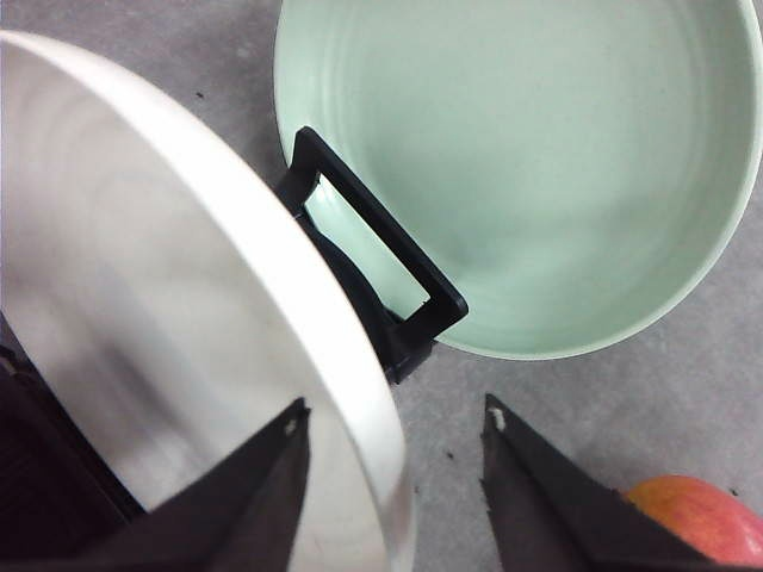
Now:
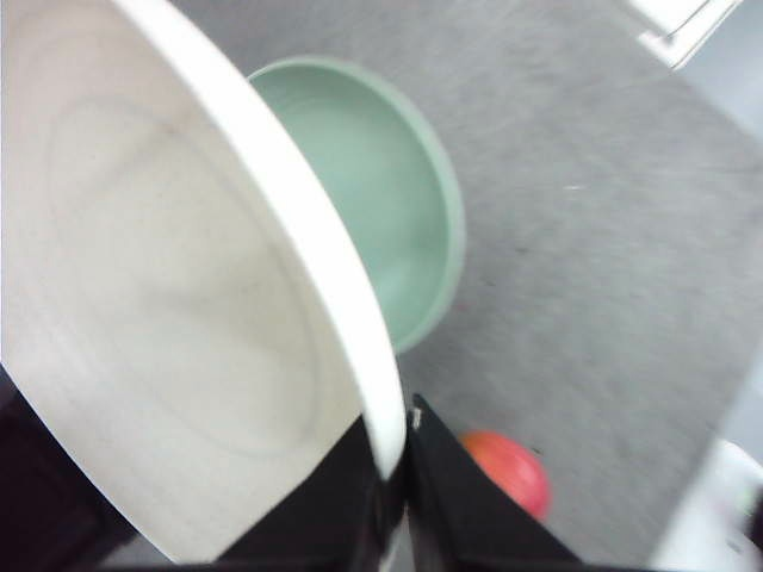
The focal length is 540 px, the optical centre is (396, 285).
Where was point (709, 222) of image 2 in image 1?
out of view
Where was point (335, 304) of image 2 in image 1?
moved
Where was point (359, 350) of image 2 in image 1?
moved
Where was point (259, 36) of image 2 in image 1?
out of view
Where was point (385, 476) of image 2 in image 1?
on the gripper
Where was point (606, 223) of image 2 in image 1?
out of view
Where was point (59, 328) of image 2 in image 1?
out of view
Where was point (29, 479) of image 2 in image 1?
[28, 492]
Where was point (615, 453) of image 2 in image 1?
out of view
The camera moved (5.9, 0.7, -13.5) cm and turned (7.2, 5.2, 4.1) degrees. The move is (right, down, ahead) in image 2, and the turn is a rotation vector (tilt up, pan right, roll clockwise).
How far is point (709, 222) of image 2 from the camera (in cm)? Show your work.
Same point in image 1: out of view, so can't triangulate
Depth ≈ 60.3 cm
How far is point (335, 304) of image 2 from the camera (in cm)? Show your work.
Same point in image 1: it moved, so can't triangulate
Depth ≈ 8.0 cm
